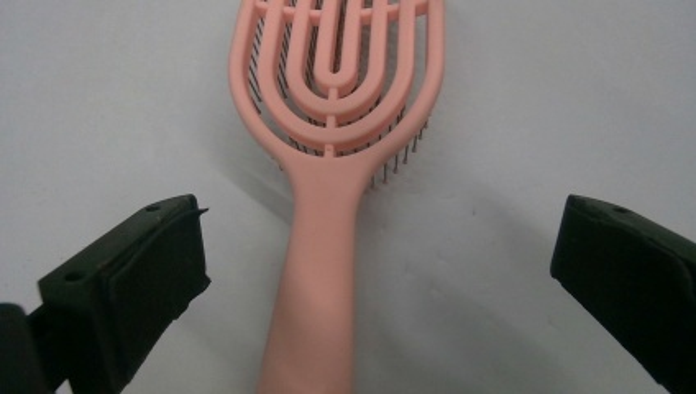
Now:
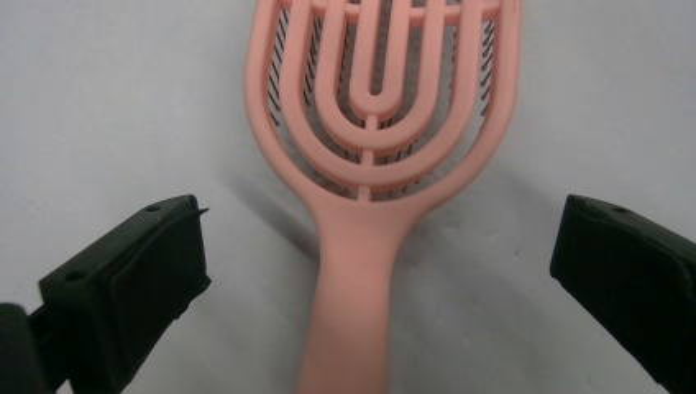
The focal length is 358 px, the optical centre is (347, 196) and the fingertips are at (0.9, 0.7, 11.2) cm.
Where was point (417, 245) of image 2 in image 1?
[385, 209]
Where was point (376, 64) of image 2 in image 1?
[335, 52]
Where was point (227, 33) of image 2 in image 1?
[218, 52]
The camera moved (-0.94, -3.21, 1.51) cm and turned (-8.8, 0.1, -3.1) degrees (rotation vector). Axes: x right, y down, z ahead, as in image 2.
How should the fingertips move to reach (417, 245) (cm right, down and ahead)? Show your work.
Same point in image 1: (385, 209)
Lens distortion: small
With the camera's turn undone = (385, 209) rotated by (8.8, -0.1, 3.1) degrees = (385, 156)
Shift in y = 156 - 245 = -89 px
Pixels from centre = 156 - 196 = -40 px
Depth = (focal length · move down - pixels from centre · move ahead) / shift = (358 · (-3.21) - (-40) · 1.51) / (-89) = (-1149.18 - (-60.4)) / (-89) = -1088.78 / (-89) = 12.2 cm
Right of the camera = (x - centre x) · depth / focal length = (417 - 347) · 12.2 / 358 = 2.4 cm
Down from the camera = (y - centre y) · depth / focal length = (245 - 196) · 12.2 / 358 = 1.7 cm
Offset = (right, down, depth) - fingertips = (2.4, 1.7, 12.2) - (0.9, 0.7, 11.2) = (1.5, 1.0, 1.0) cm
If I closed now, would that point be between the fingertips? maybe
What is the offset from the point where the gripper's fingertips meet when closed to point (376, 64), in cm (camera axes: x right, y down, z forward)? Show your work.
Same point in image 1: (335, 52)
Lens distortion: small
With the camera's turn undone = (335, 52) rotated by (8.8, -0.1, 3.1) degrees = (343, -17)
Shift in y = -17 - 64 = -81 px
Pixels from centre = -17 - 196 = -213 px
Depth = (focal length · move down - pixels from centre · move ahead) / shift = (358 · (-3.21) - (-213) · 1.51) / (-81) = (-1149.18 - (-321.63)) / (-81) = -827.55 / (-81) = 10.2 cm
Right of the camera = (x - centre x) · depth / focal length = (376 - 347) · 10.2 / 358 = 0.8 cm
Down from the camera = (y - centre y) · depth / focal length = (64 - 196) · 10.2 / 358 = -3.8 cm
Offset = (right, down, depth) - fingertips = (0.8, -3.8, 10.2) - (0.9, 0.7, 11.2) = (-0.1, -4.5, -1.0) cm
If I closed now, would that point be between the fingertips? no
